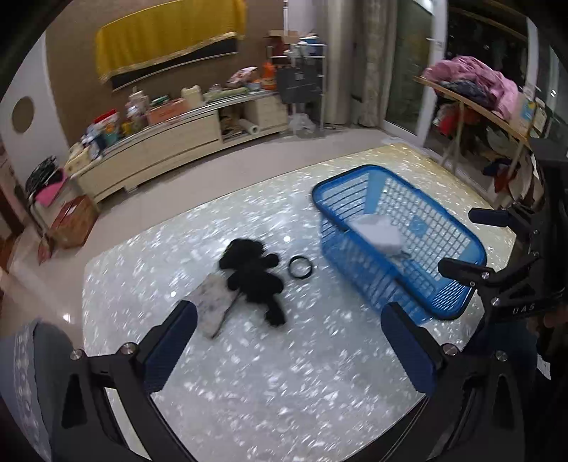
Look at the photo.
Estimate the extra distance from the camera to the spot at x=320, y=122 compared with the spot at x=403, y=390. (in mm) Just the number. 1611
Estimate the extra distance from the camera to the spot at x=315, y=67 compared with the spot at x=167, y=348. (in mm) Just the number. 1261
Estimate the extra distance from the camera to the spot at x=368, y=341 compared with the spot at x=287, y=416. (in mm) Just the number. 68
how far away is the spot at x=392, y=247 from the camera in this shot
(in mm) Just the number. 319
I need the actual distance from the spot at x=392, y=247 to the spot at x=315, y=67, not the on-screen one. (in mm) Just the number. 1708
